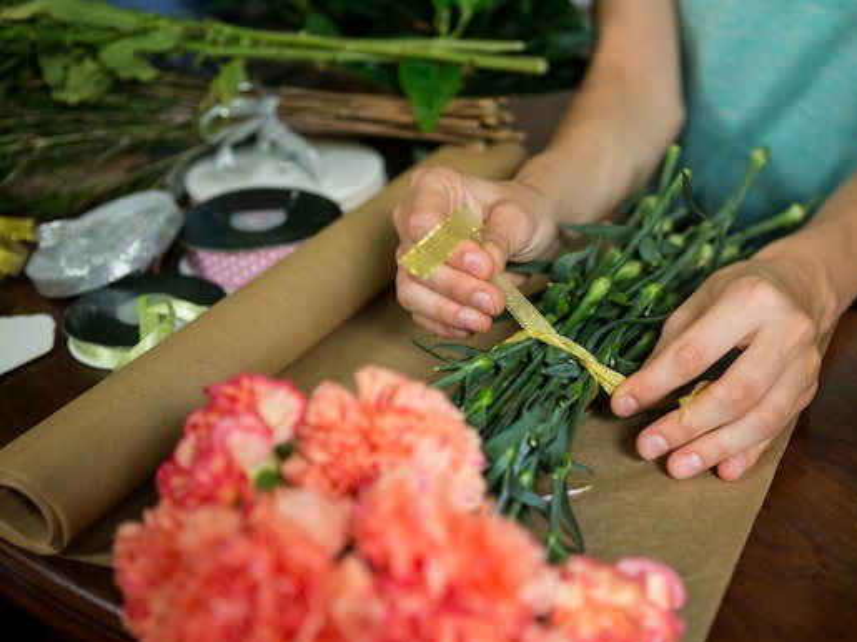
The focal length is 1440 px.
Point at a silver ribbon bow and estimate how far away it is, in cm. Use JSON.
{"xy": [260, 127], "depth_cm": 108.8}
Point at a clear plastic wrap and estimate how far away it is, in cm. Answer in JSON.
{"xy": [104, 243], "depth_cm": 93.4}
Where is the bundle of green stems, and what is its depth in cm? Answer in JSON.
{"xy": [601, 323], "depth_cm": 81.6}
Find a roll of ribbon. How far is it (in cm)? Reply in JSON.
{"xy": [250, 232], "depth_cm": 95.8}
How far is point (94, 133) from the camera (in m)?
1.064
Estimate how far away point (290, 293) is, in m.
0.857
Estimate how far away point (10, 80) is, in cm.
105.6
